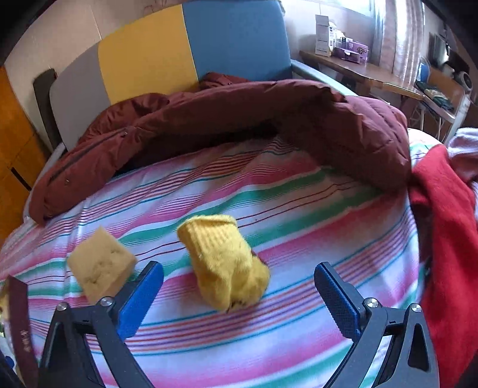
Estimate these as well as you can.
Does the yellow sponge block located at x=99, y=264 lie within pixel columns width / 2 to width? No.
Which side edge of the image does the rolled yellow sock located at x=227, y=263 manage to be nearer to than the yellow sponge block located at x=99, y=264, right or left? Right.
